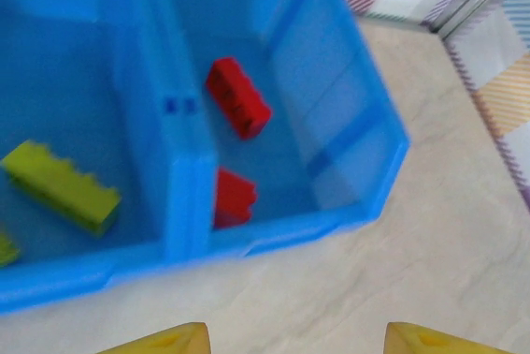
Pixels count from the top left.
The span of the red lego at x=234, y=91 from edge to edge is 4 cm.
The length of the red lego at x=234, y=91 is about 7 cm.
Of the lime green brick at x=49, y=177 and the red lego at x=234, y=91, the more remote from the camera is the red lego.
